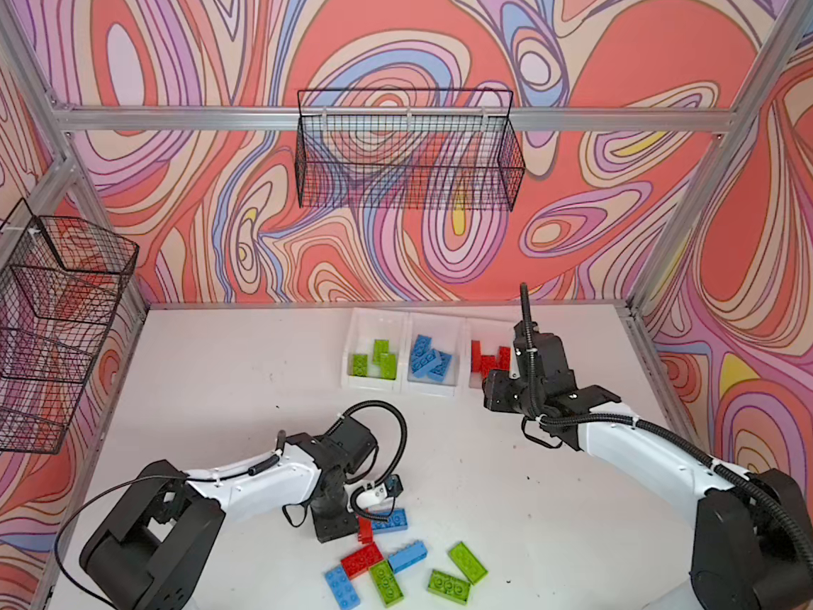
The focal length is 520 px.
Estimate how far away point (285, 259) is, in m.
1.187
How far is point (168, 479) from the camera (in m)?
0.483
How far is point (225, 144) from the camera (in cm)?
98.5
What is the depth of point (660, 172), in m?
1.036
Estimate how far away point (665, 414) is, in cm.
106.6
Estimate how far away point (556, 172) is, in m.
1.043
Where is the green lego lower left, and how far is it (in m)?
(388, 363), 1.112 m
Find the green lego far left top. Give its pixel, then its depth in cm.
(383, 357), 111.8 cm
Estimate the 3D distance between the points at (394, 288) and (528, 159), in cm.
41.2
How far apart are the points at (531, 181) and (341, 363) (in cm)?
53.2
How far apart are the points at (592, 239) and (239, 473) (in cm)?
96.8
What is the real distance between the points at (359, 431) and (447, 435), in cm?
32.5
